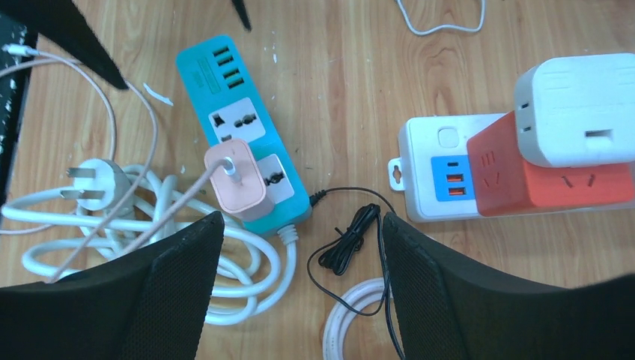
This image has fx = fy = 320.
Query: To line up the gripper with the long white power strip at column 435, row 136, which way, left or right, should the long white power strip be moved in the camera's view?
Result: Left
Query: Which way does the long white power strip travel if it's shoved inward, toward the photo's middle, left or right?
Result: Left
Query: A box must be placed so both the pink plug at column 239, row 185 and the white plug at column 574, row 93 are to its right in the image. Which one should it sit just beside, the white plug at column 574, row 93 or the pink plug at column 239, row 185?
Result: The pink plug
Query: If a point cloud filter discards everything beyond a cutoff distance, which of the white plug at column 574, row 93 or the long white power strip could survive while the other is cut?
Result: The white plug
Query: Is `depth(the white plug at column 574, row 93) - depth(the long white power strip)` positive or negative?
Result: Negative
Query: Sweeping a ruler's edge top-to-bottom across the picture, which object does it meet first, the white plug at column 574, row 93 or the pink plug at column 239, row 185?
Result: The white plug
